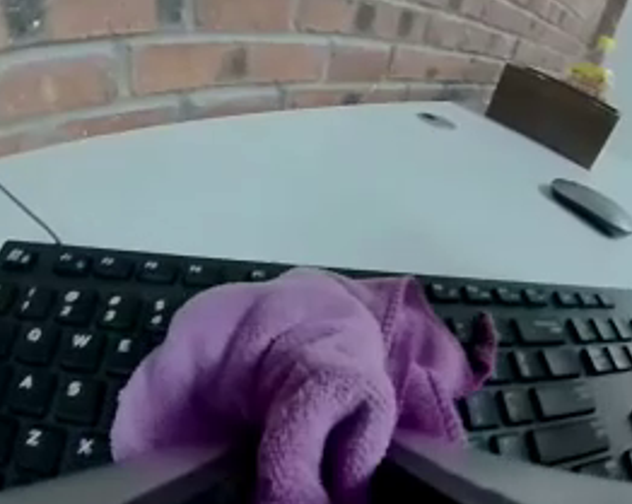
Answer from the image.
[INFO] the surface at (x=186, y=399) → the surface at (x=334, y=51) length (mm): 430
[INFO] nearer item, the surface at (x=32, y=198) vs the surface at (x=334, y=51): surface at (x=32, y=198)
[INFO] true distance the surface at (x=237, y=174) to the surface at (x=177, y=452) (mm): 225
